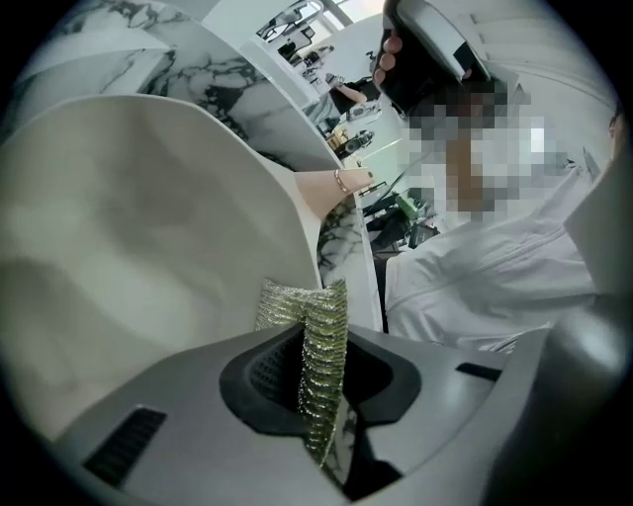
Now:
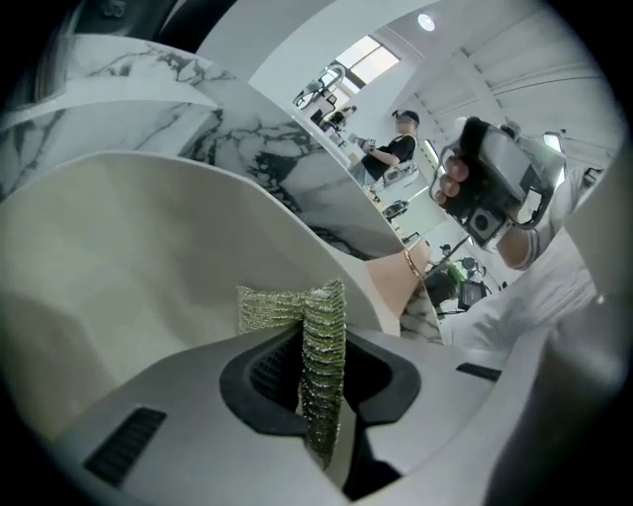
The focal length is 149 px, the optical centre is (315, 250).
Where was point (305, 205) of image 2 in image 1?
[250, 131]
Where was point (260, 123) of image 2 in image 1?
[210, 59]
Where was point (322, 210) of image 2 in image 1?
[266, 135]
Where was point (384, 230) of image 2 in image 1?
[324, 156]
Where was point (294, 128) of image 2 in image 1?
[241, 63]
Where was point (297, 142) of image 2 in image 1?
[243, 75]
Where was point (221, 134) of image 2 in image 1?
[173, 73]
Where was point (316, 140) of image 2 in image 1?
[261, 73]
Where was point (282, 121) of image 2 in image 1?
[230, 56]
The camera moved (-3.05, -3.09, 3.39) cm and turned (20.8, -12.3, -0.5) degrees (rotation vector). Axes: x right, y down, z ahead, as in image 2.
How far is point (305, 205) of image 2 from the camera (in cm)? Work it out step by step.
In image 1: (250, 131)
Lens distortion: too large to triangulate
Depth by eye ≈ 18.5 cm
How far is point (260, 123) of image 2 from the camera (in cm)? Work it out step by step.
In image 1: (210, 59)
Lens distortion: too large to triangulate
Depth by eye ≈ 13.8 cm
